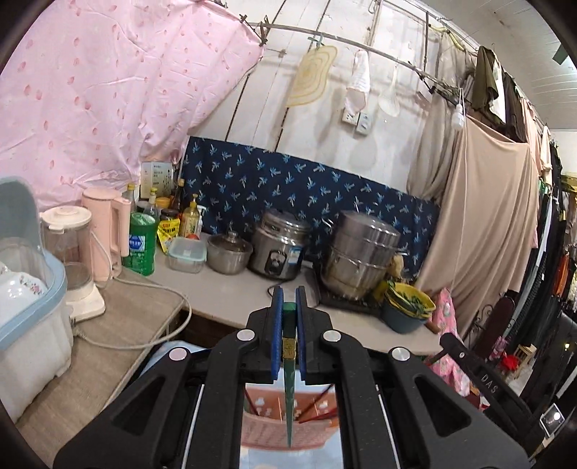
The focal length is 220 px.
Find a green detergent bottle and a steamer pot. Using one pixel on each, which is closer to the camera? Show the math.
Green detergent bottle: at (141, 245), depth ≈ 58.1 cm
Steamer pot: at (360, 248), depth ≈ 78.7 cm
Comparison: 58.1 < 78.7
Closer: green detergent bottle
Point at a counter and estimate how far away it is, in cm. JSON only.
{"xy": [234, 288], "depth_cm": 77.5}
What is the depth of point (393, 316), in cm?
77.7
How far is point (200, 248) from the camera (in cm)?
83.8
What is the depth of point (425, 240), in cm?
108.0
